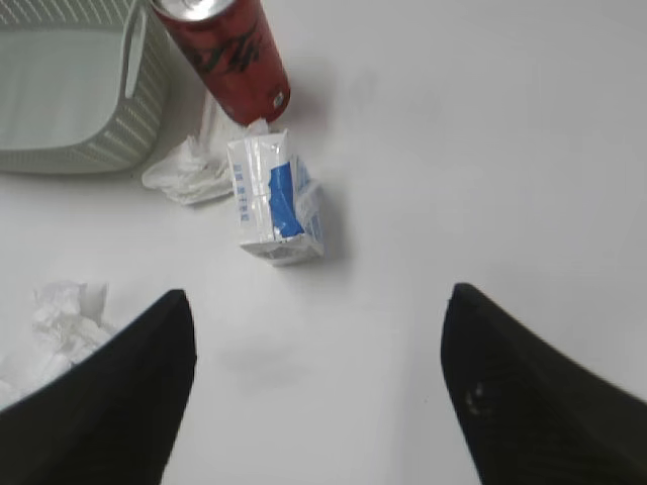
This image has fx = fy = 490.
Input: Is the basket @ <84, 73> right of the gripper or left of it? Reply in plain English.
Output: To grasp the basket @ <84, 73>, the jaws have to slide left.
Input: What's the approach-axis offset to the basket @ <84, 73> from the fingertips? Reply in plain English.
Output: The basket @ <84, 73> lies ahead of the gripper tips, along the gripper axis, by 13.1 in.
